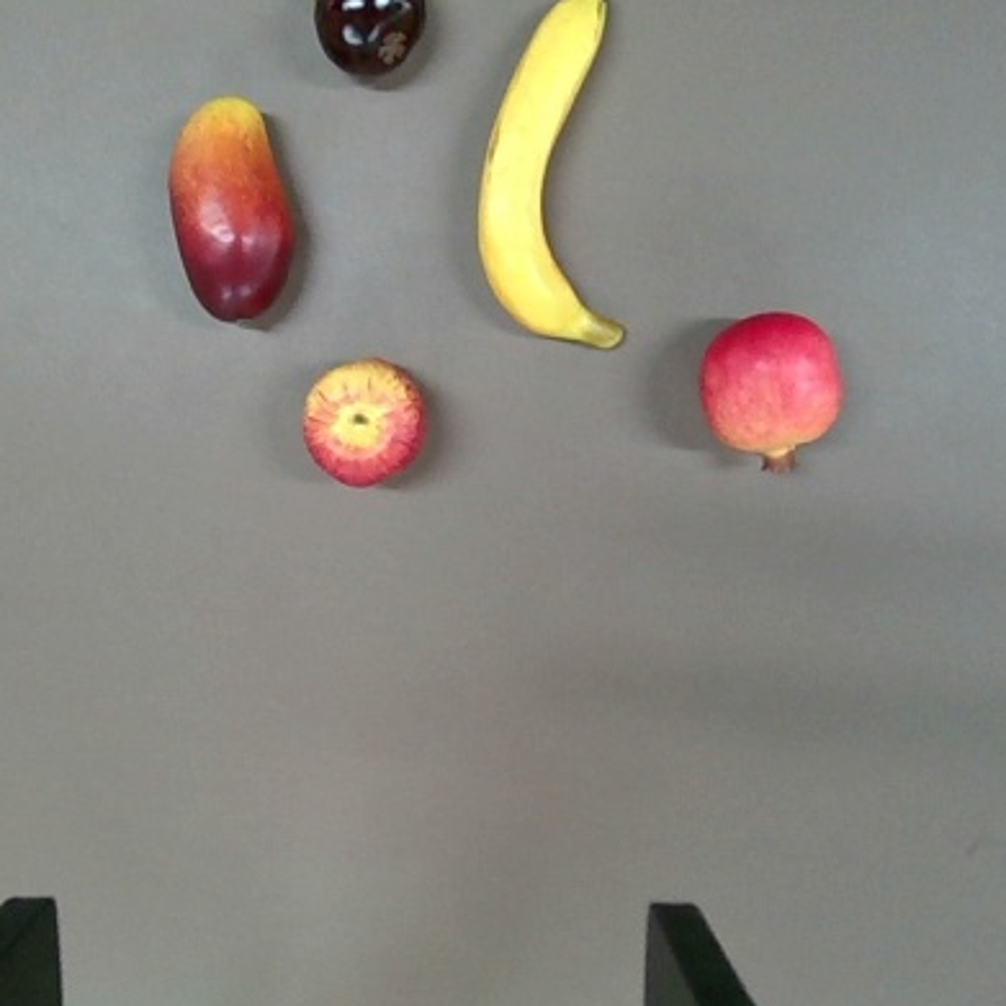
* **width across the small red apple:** 72mm.
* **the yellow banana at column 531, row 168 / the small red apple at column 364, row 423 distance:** 167mm.
